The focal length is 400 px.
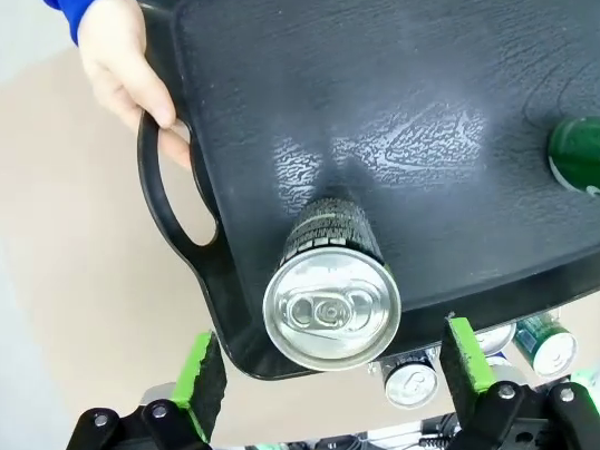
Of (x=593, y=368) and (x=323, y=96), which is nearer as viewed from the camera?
(x=323, y=96)

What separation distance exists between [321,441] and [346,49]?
2.201 feet

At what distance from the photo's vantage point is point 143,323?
1.640ft

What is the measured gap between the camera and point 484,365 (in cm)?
10.5

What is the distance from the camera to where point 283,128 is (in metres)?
0.275

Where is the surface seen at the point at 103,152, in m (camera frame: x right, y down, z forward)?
(-0.242, -0.090, 0.453)

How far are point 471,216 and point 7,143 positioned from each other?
582 mm

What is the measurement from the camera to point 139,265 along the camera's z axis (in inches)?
18.98

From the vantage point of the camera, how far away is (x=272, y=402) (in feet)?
1.679

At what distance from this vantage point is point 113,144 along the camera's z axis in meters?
0.450

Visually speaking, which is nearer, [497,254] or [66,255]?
[497,254]

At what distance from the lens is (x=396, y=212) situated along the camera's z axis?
286 millimetres

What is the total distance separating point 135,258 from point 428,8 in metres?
0.426

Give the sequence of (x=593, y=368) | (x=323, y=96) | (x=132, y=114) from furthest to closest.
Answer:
(x=593, y=368)
(x=323, y=96)
(x=132, y=114)

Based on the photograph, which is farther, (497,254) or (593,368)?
(593,368)

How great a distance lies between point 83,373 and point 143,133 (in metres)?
0.476

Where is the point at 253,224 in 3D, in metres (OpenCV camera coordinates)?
(-0.034, 0.000, 0.293)

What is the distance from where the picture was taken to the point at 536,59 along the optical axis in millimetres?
251

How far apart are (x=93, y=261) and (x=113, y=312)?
0.246ft

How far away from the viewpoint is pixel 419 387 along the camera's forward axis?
35.4 centimetres

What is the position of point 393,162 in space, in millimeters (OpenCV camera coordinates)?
(66, -44, 278)

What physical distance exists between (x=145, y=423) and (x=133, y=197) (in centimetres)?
41.3

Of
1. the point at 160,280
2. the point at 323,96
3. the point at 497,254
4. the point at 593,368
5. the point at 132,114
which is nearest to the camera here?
the point at 132,114
